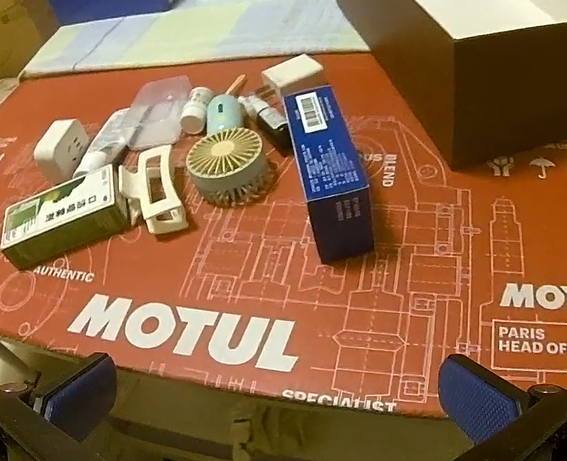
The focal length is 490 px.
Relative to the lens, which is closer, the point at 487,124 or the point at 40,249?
the point at 487,124

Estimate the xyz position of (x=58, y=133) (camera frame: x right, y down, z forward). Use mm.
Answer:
(-217, -95, 439)

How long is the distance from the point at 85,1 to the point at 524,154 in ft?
2.258

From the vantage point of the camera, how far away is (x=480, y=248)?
322 mm

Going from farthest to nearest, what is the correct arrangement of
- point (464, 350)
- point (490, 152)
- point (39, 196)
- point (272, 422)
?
point (272, 422) → point (39, 196) → point (490, 152) → point (464, 350)

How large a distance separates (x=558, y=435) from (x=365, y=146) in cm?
35.7

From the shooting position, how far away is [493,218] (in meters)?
0.336

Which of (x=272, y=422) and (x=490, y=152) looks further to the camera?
(x=272, y=422)

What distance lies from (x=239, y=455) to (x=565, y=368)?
488mm

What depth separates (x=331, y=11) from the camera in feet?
1.918

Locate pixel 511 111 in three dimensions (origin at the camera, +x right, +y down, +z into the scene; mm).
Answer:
(170, -89, 336)

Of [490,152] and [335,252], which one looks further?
[490,152]

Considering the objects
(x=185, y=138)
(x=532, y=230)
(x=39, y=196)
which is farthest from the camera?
(x=185, y=138)

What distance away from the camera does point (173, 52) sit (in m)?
0.592

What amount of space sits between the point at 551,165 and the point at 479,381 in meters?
0.320

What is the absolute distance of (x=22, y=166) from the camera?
1.646 feet

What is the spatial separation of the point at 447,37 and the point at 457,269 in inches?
6.00

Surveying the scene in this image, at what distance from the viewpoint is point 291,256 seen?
350 mm

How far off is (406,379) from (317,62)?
36.3cm

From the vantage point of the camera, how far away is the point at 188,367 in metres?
0.308

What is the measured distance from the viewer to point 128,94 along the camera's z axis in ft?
1.815

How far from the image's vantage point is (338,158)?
311 millimetres

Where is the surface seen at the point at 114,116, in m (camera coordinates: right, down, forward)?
(-0.186, -0.126, 0.516)
